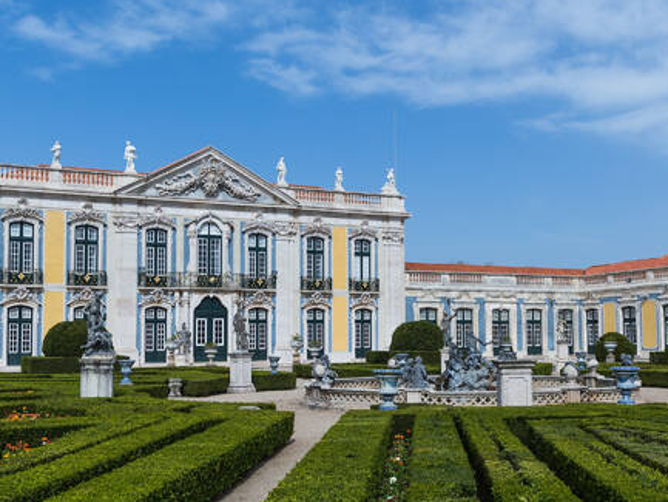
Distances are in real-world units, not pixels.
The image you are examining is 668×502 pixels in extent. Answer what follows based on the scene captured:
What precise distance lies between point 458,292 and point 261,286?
365 inches

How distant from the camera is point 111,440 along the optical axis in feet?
25.1

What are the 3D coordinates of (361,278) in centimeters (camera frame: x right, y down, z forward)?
(129, 127, 3317)

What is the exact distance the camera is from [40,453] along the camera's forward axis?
6.93 metres

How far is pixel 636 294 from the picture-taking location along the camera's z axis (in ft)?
104

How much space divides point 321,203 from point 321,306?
4.62 m

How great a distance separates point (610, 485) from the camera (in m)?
5.19

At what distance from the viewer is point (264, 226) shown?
105 ft

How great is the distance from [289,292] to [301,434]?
21.1 meters

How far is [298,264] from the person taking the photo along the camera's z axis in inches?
1276

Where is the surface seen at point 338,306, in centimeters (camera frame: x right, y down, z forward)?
(24, 249, 3275)

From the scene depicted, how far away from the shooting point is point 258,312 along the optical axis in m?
31.8

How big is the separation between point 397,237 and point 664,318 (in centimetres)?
1233

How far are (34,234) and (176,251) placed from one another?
5277 millimetres

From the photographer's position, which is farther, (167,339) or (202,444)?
(167,339)

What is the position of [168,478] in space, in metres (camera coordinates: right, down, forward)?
(-1.32, 1.83, 6.03)

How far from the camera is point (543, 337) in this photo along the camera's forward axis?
34.5 m

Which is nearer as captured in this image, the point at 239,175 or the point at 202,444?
the point at 202,444

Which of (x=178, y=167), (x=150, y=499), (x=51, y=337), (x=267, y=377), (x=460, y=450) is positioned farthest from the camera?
(x=178, y=167)

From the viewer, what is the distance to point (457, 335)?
113 feet

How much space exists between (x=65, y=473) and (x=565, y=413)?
6.87m

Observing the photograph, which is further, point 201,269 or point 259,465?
point 201,269

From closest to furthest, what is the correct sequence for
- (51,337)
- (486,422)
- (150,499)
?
(150,499) → (486,422) → (51,337)
